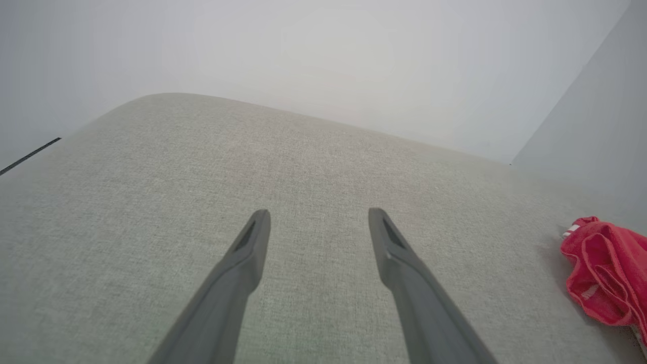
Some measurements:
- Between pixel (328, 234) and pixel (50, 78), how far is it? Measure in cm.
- 98.6 centimetres
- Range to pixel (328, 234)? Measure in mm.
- 217 millimetres
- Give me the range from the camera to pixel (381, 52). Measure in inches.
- 23.0 inches
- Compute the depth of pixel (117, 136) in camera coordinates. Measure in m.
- 0.292 metres
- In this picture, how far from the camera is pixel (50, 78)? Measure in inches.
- 26.8 inches
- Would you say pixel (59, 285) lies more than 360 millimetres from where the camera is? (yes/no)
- no
